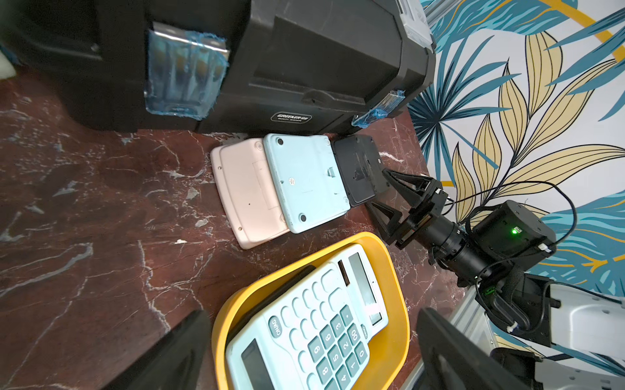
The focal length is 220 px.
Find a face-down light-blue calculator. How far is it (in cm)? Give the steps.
Location: (303, 181)
Edges: (293, 135), (321, 224)
Apparent span = sqrt((321 - 293)**2 + (224 - 135)**2) = 93 px
Actual span ~ 11.4 cm
Depth = focal length * actual span / apparent span = 220 * 11.4 / 93 = 27.0 cm
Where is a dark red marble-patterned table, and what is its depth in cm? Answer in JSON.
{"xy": [84, 219], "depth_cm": 18.4}
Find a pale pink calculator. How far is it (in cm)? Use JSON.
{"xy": [243, 196], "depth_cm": 25.3}
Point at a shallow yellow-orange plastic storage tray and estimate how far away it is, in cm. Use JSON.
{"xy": [394, 304], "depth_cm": 31.4}
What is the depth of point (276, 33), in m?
0.155
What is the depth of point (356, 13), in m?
0.197
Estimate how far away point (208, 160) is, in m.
0.258
